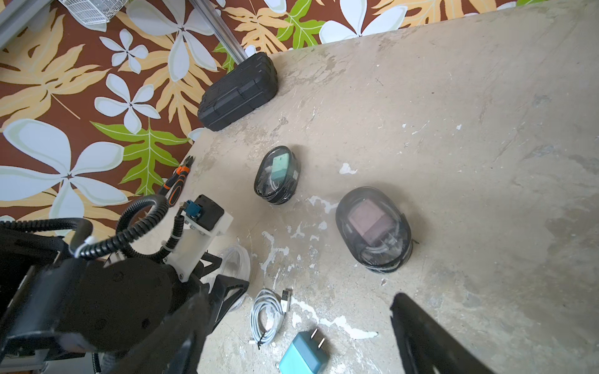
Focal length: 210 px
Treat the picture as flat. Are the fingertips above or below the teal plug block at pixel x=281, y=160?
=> below
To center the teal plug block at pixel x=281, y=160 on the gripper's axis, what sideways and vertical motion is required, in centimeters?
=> 3.3 centimeters to the left, 4.8 centimeters down
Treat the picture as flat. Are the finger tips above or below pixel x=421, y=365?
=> above
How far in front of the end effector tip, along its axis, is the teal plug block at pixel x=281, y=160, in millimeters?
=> approx. 312 millimeters
